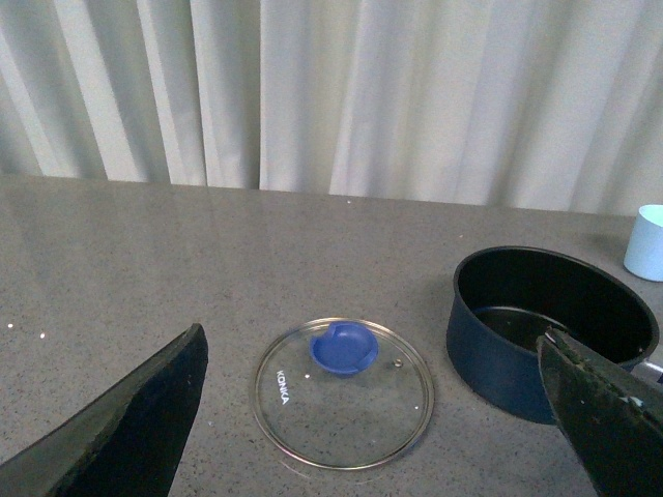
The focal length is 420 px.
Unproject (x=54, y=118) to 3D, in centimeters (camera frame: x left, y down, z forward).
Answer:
(49.9, -24.6, 74.0)

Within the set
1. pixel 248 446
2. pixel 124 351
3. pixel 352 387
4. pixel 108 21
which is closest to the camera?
pixel 248 446

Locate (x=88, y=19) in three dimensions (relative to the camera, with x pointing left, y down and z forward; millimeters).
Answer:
(365, -356, 619)

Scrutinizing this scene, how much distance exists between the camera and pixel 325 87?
66.0cm

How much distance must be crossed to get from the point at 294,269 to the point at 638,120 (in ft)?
1.91

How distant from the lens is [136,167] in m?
0.76

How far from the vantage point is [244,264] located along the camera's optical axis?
1.843 ft

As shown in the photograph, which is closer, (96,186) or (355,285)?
(355,285)

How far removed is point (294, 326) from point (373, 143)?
387mm

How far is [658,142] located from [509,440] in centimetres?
57.9

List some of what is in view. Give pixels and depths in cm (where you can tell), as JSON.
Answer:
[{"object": "pot", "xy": [539, 331]}, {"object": "lid", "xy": [342, 398], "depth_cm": 37.5}]

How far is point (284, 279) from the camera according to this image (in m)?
0.53

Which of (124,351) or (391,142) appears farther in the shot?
(391,142)

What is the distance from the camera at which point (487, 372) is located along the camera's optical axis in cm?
35.8

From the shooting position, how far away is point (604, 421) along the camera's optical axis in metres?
0.08

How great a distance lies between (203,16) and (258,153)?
234mm

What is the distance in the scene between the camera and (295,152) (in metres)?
0.71

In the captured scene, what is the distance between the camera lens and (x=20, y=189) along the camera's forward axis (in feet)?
2.51
